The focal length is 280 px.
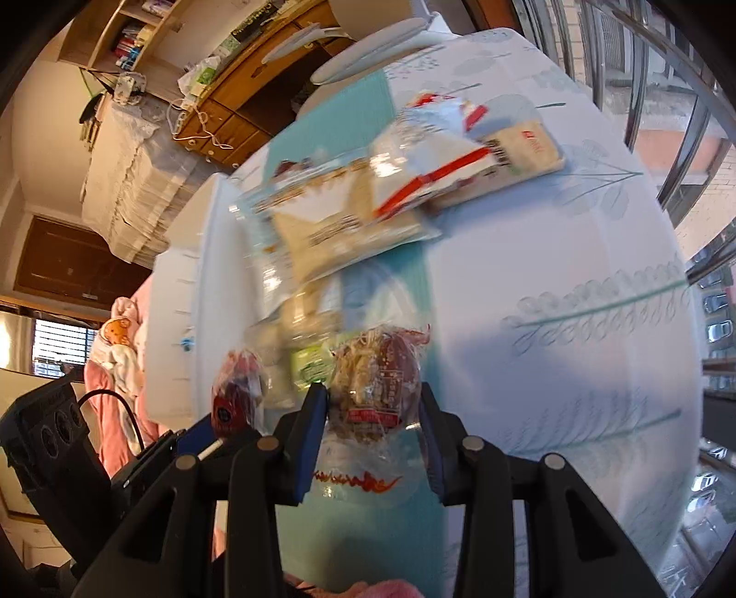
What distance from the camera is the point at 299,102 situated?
117.0cm

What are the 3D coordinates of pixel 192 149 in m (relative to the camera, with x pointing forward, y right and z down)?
(1.011, -0.879, -0.831)

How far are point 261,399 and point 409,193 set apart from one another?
15.1 cm

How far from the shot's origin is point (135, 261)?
183.0 cm

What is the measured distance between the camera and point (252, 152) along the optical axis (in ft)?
3.803

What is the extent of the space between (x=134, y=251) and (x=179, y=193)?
987mm

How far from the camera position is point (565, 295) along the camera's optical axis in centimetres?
15.2

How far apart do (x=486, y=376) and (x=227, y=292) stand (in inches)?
10.27

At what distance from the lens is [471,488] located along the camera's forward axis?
0.208 ft

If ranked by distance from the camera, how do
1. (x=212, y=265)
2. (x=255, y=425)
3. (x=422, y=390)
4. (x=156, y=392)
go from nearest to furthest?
1. (x=422, y=390)
2. (x=255, y=425)
3. (x=212, y=265)
4. (x=156, y=392)

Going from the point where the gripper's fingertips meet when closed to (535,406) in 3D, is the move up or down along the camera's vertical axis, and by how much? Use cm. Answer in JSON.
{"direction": "down", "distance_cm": 2.2}

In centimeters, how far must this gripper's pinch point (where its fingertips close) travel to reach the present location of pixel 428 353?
8.3

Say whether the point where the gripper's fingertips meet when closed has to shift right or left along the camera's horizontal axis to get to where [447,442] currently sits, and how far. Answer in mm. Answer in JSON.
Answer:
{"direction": "right", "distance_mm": 24}

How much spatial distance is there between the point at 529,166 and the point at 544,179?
0.75 inches

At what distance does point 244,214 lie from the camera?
237 millimetres

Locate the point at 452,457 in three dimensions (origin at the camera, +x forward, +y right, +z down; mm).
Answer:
(73, 25, 42)

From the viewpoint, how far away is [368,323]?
0.762 feet

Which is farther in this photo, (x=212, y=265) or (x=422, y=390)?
(x=212, y=265)

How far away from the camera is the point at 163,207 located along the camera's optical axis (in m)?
1.262

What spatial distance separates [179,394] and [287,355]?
0.978 feet

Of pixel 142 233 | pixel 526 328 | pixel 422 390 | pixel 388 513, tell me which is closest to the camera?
pixel 422 390

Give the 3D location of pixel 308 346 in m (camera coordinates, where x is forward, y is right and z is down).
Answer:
(0.241, -0.053, 0.026)

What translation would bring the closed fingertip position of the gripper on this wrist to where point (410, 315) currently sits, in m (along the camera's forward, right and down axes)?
(0.084, 0.030, -0.037)

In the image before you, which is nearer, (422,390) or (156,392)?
(422,390)

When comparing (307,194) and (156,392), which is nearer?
(307,194)

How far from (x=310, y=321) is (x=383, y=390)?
0.135 metres

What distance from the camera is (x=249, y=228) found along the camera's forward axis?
0.769ft
